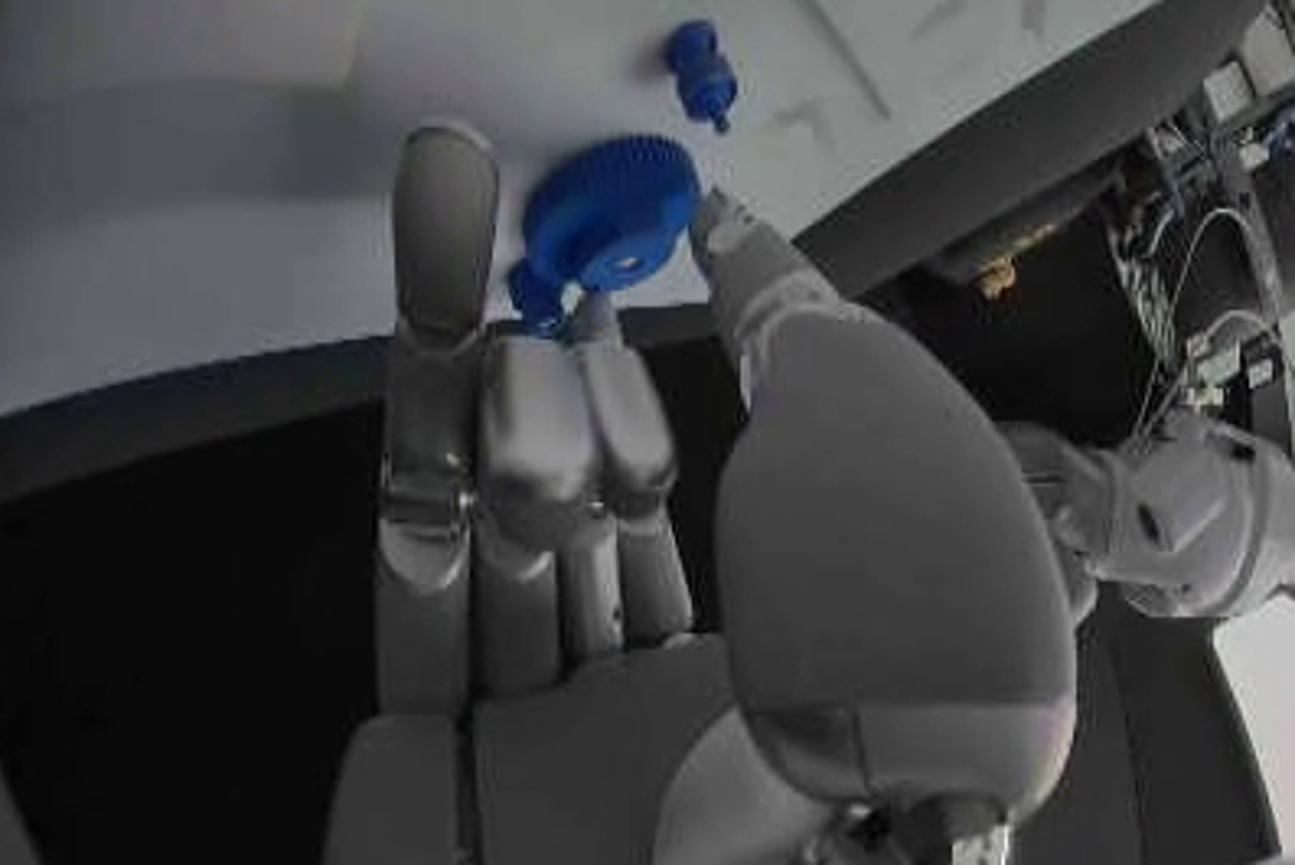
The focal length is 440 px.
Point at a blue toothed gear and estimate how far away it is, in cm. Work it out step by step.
Pixel: (611, 217)
Endpoints: (521, 265), (694, 172)
Span in the image = sqrt((694 - 521)**2 + (265 - 172)**2) = 196 px
Real span ~ 5.9 cm
Distance from the camera = focal length * real span / span in the image = 440 * 5.9 / 196 = 13.2 cm
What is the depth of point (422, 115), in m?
0.075
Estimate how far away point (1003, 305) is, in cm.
214.0
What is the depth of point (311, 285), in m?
0.098
